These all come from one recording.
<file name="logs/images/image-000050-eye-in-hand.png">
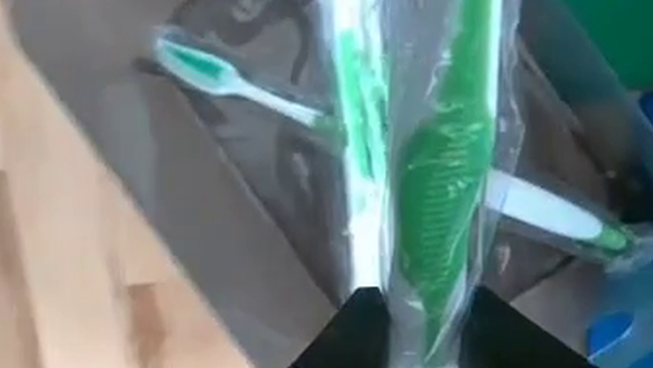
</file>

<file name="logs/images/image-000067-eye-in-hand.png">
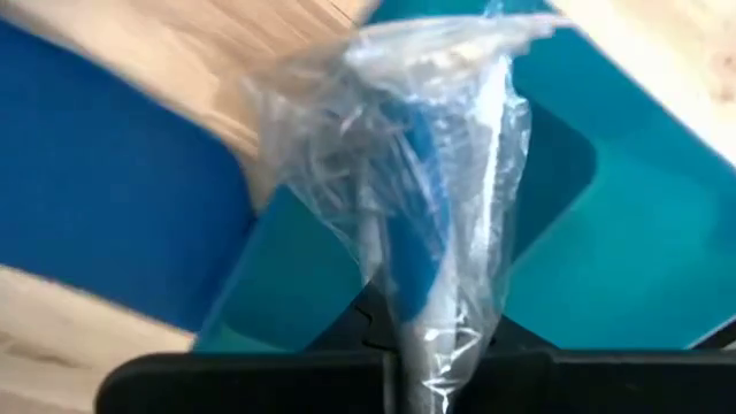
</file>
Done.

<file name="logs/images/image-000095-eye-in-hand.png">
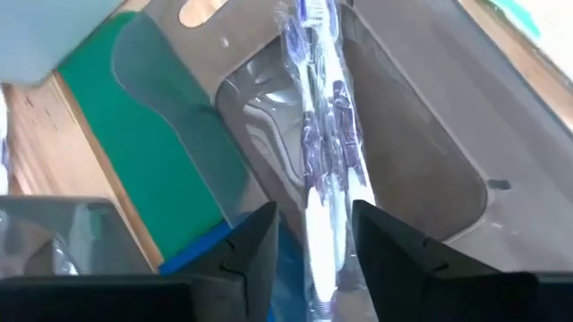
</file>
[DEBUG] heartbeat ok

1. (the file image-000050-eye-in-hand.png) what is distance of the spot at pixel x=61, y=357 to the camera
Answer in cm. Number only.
28.1
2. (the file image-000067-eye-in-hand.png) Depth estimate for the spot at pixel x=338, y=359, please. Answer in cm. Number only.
3.5
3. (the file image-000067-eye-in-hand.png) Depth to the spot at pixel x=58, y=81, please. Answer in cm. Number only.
12.2
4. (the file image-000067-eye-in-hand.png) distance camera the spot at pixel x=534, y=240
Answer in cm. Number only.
16.9
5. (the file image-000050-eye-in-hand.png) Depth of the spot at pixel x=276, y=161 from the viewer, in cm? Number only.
25.6
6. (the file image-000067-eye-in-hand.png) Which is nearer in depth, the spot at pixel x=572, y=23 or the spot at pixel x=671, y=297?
spot at pixel x=572, y=23
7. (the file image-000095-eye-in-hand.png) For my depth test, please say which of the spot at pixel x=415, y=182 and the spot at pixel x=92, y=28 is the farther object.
spot at pixel x=92, y=28
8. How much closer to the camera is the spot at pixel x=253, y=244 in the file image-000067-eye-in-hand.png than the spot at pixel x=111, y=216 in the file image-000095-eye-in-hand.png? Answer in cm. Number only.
8.4
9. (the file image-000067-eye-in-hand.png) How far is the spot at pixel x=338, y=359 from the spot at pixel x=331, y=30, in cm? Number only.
11.5
